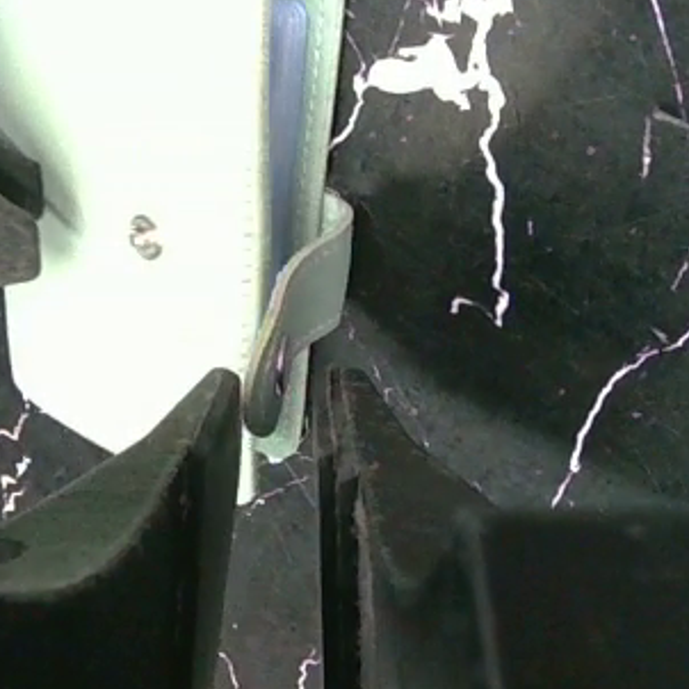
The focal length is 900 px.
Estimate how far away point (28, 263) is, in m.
0.164
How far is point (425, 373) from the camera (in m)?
0.176
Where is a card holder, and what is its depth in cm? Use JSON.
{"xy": [165, 67], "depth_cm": 14.8}
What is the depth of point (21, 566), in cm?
7.0
